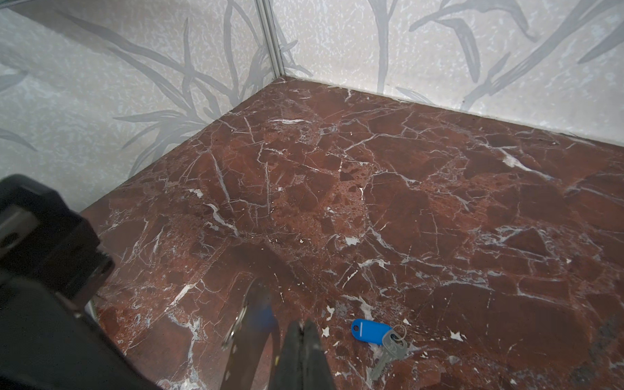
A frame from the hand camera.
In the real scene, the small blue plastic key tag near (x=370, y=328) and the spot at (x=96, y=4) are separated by 0.76m, point to point.
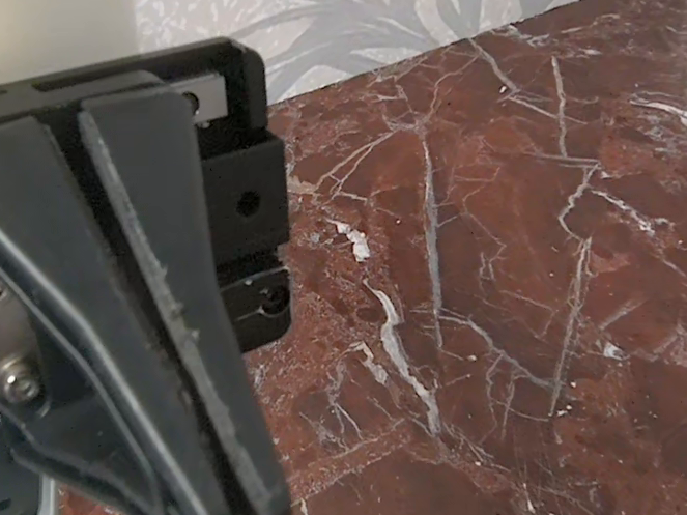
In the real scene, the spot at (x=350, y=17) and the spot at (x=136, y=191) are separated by 0.66m, point to point.
